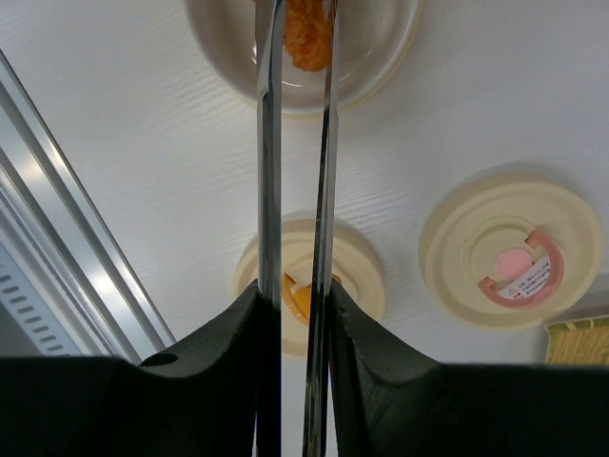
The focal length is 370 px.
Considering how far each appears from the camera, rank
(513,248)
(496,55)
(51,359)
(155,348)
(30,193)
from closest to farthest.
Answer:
(51,359) → (496,55) → (513,248) → (30,193) → (155,348)

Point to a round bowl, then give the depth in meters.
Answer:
(381, 52), 0.188 meters

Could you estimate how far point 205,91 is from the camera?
0.240 meters

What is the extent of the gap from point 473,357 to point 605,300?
0.105 meters

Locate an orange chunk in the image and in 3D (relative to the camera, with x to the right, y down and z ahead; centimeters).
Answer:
[307, 33], at (0.2, -10.0, 18.6)

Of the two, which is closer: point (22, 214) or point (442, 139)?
point (442, 139)

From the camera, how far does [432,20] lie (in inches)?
8.36

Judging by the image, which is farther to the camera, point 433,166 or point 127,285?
point 127,285

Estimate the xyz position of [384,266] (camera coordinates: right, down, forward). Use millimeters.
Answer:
(60, 26, 279)

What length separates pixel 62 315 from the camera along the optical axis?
1.065ft

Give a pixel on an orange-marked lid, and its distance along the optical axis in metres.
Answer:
(356, 275), 0.268 metres

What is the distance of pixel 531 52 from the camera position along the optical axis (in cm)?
21.5

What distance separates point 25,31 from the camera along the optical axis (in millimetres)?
235

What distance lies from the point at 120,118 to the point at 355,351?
0.802ft

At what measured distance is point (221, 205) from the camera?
0.271 meters

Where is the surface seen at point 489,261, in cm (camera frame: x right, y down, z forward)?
(12.6, 2.0, 25.1)

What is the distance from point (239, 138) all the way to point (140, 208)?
3.77 inches

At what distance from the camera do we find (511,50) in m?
0.215

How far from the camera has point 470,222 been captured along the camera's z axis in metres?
0.244

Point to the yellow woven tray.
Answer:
(580, 341)

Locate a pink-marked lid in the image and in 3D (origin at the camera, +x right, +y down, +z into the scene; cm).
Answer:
(476, 248), at (11.5, 1.1, 24.9)

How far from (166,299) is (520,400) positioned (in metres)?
0.312
